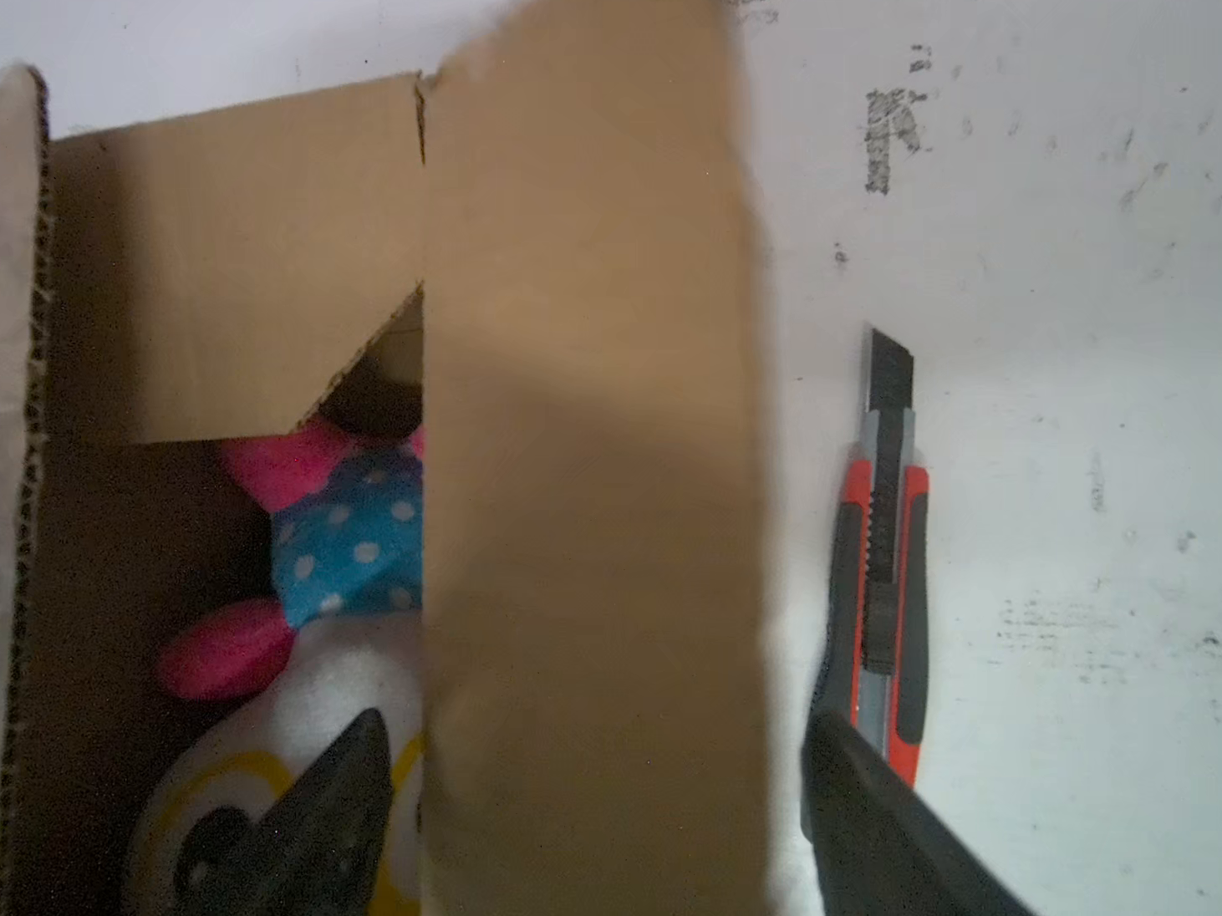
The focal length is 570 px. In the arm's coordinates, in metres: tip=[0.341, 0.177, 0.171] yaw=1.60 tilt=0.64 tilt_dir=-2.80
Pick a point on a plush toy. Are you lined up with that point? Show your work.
Plush toy: pixel (343, 592)
Going straight down, the gripper lands at: (673, 587)
Gap right in the picture: about -0.090 m
Gap up in the picture: about 0.011 m
Picture right, in the arm's axes = (cos(yaw), sin(yaw)) = (cos(1.60), sin(1.60)) = (-0.029, 1.000)
Picture up, in the arm's axes = (-sin(yaw), cos(yaw)) = (-1.000, -0.029)
Move = gap right * picture right + gap up * picture up = -0.090 * (-0.029, 1.000) + 0.011 * (-1.000, -0.029) = (-0.008, -0.090) m
Target = tip + move = (0.341, 0.177) + (-0.008, -0.090) = (0.333, 0.087) m
Length of the move = sqrt((-0.008)^2 + (-0.090)^2) = 0.090 m
Lined up (within 0.02 m)? 0.090 >= 0.02, so no
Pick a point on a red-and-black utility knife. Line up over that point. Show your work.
Red-and-black utility knife: pixel (873, 668)
Going straight down, the gripper lands at: (673, 587)
Gap right in the picture: about 0.077 m
Gap up in the picture: about -0.024 m
Picture right, in the arm's axes = (cos(yaw), sin(yaw)) = (cos(1.60), sin(1.60)) = (-0.029, 1.000)
Picture up, in the arm's axes = (-sin(yaw), cos(yaw)) = (-1.000, -0.029)
Move = gap right * picture right + gap up * picture up = 0.077 * (-0.029, 1.000) + (-0.024) * (-1.000, -0.029) = (0.022, 0.078) m
Target = tip + move = (0.341, 0.177) + (0.022, 0.078) = (0.363, 0.255) m
Length of the move = sqrt(0.022^2 + 0.078^2) = 0.081 m
Lined up before moving (within 0.02 m)? 0.081 >= 0.02, so no
